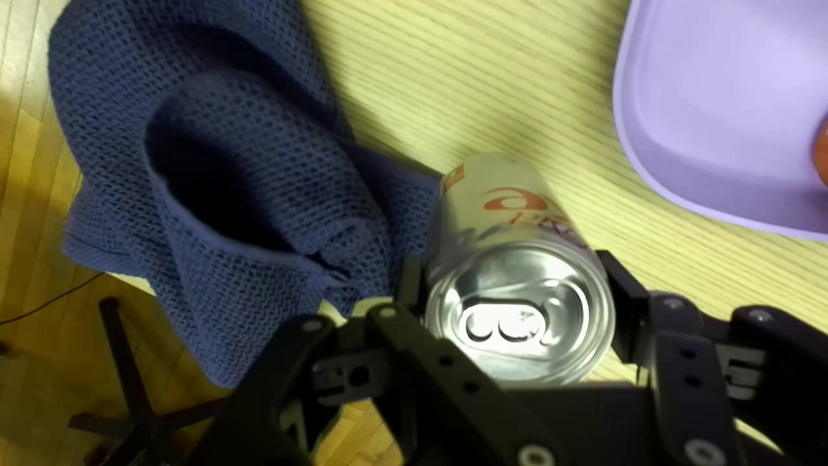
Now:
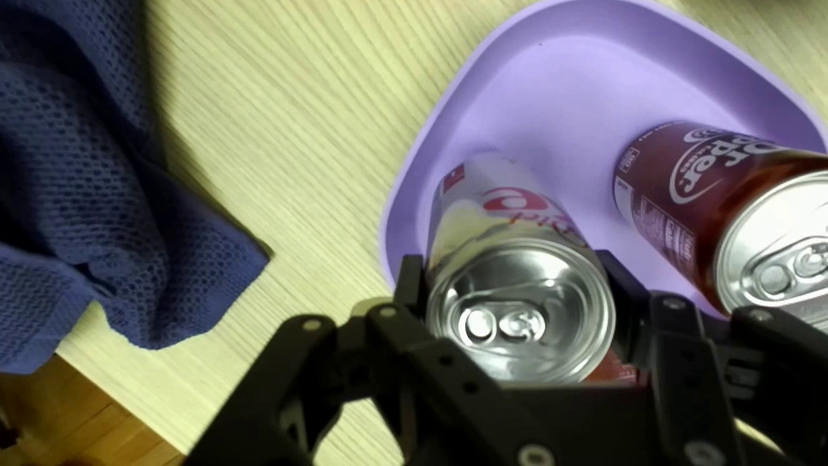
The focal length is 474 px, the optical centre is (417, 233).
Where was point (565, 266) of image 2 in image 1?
moved
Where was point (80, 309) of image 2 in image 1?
[316, 306]
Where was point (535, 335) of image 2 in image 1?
moved
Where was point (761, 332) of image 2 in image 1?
on the gripper
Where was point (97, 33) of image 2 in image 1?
[269, 19]
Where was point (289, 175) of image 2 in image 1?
[478, 102]
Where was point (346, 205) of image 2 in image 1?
[547, 111]
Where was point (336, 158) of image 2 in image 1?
[525, 63]
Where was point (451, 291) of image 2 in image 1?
moved
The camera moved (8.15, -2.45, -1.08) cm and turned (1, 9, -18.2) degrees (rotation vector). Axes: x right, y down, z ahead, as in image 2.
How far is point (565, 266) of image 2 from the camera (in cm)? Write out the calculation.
Same point in image 1: it moved, so can't triangulate
Depth by eye ≈ 13.6 cm
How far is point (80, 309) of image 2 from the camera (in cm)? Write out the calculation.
Same point in image 1: (316, 306)
Lens distortion: small
Corrected for the turn = (316, 306) rotated by (-1, -9, 18.2) degrees = (215, 269)
Parallax in x = 215 - 80 = 135 px
Pixels from centre = 215 - 417 = -202 px
Depth = (focal length × move right - pixels from centre × move ahead) / parallax = (474 × 8.15 - (-202) × (-1.08)) / 135 = (3863.1 - 218.16) / 135 = 3644.94 / 135 = 27.0 cm
